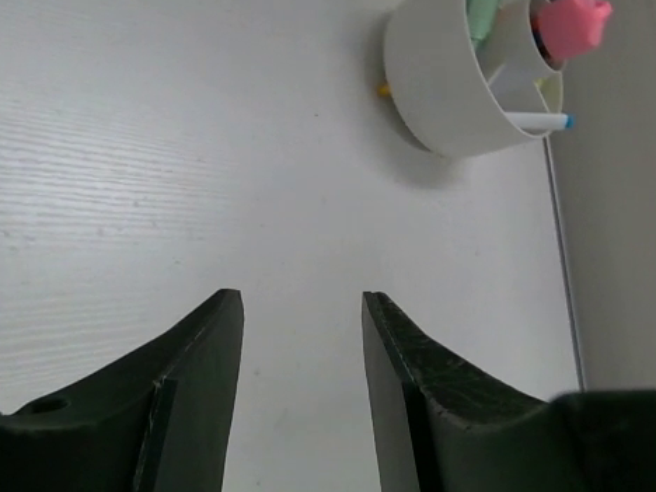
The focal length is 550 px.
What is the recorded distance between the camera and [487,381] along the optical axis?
3.35 inches

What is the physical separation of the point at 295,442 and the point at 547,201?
17.33 inches

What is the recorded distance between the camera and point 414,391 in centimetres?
8.0

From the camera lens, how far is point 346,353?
0.38m

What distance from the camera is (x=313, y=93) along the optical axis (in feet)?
1.30

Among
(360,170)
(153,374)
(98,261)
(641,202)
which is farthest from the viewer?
(641,202)

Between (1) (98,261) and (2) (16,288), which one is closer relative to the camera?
(2) (16,288)

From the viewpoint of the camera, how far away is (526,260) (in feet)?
1.91

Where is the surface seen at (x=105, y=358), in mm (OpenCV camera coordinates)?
(-110, 55, 270)

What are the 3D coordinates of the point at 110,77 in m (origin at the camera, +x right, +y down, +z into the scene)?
(-0.117, -0.091, 0.292)

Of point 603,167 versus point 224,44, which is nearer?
point 224,44

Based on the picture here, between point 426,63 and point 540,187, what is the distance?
0.29 metres

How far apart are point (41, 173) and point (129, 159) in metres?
0.05

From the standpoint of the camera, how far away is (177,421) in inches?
3.30

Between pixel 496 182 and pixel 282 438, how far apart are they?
354mm

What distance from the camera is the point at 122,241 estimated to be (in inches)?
11.19

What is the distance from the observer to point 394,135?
45.6 cm

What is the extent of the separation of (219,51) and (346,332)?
206 millimetres

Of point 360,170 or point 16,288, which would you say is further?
point 360,170

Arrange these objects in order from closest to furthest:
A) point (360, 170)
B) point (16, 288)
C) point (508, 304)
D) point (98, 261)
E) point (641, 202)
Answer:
point (16, 288), point (98, 261), point (360, 170), point (508, 304), point (641, 202)

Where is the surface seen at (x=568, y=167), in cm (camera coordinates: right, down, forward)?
(30.9, -10.1, 70.6)

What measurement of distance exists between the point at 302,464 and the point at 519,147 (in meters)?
0.43

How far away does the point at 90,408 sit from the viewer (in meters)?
0.07
